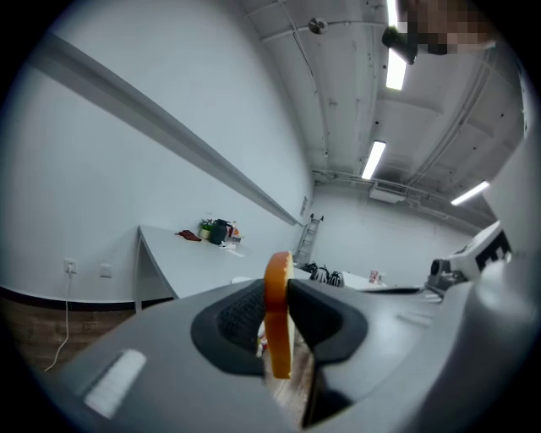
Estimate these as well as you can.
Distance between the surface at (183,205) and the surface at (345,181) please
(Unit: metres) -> 4.10 m.
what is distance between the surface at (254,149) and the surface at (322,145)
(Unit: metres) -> 1.95 m.
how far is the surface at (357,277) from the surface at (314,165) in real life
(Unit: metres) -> 2.92 m.
